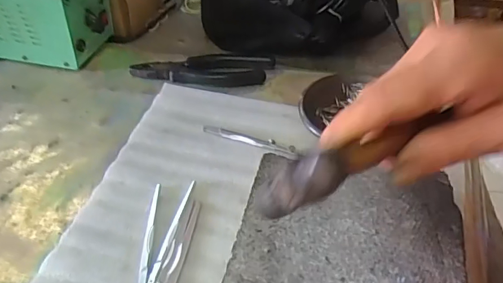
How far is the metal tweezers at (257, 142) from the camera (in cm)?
44.2
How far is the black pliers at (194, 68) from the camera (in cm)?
51.8
